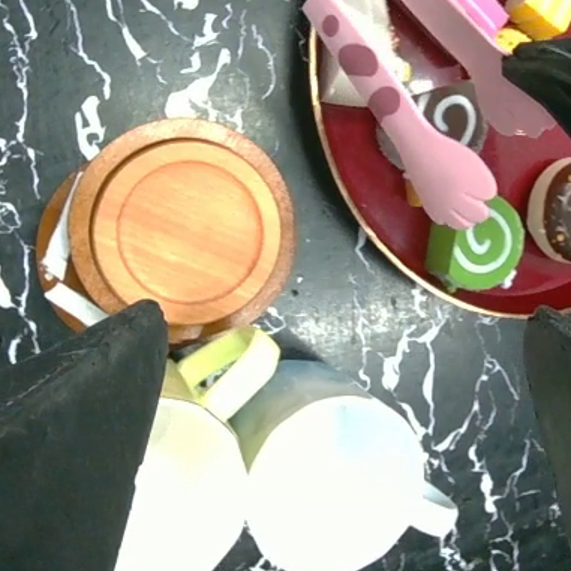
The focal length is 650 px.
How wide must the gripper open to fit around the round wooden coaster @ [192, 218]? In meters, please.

0.106 meters

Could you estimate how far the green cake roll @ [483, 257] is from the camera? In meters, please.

0.374 meters

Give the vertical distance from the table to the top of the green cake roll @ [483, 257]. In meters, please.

0.041 meters

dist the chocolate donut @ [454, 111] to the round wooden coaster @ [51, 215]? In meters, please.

0.218 meters

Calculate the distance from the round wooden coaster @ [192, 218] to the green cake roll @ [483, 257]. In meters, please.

0.166 meters

